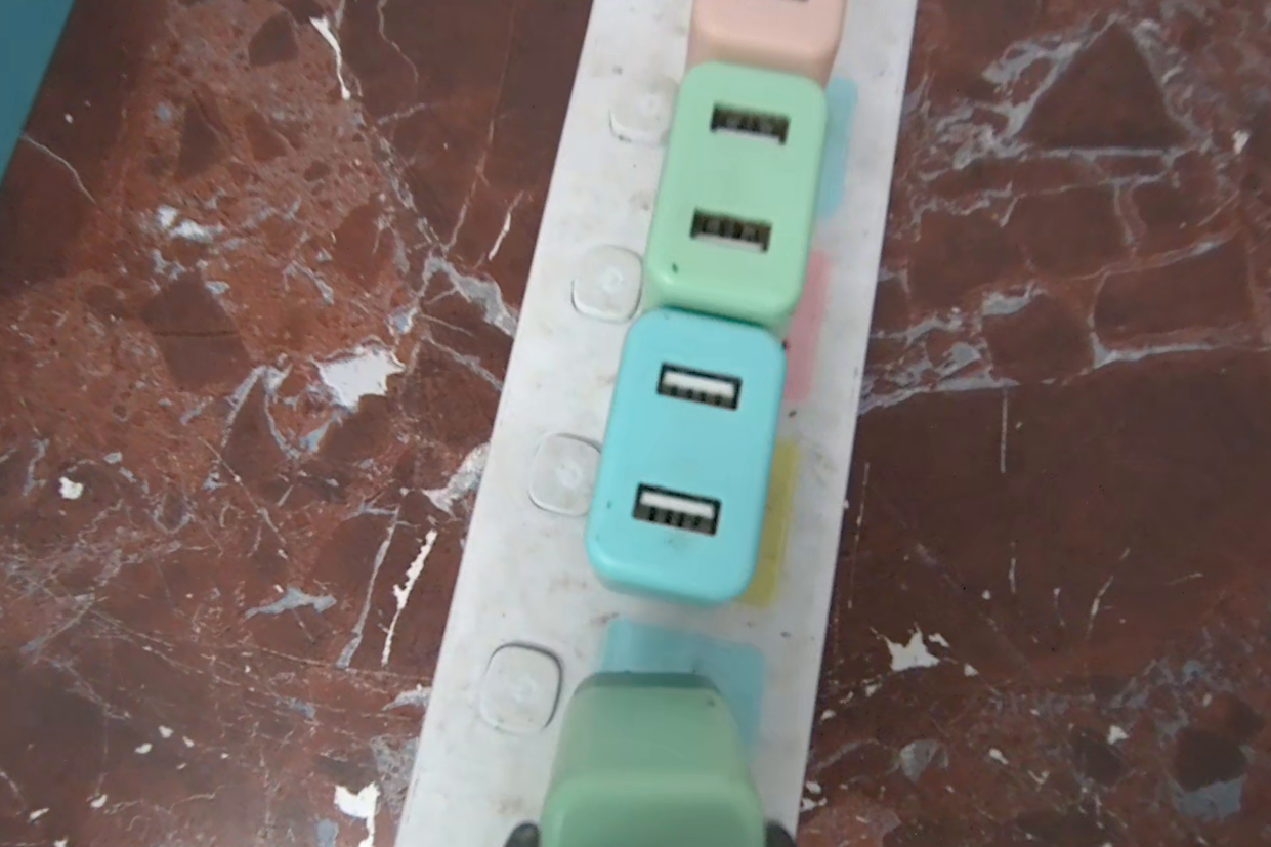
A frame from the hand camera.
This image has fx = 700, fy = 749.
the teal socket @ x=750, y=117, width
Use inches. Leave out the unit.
1

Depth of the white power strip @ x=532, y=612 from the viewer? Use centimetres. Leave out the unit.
14

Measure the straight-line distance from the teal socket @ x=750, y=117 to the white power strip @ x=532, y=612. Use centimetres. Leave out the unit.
10

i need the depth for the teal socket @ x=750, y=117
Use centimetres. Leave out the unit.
12

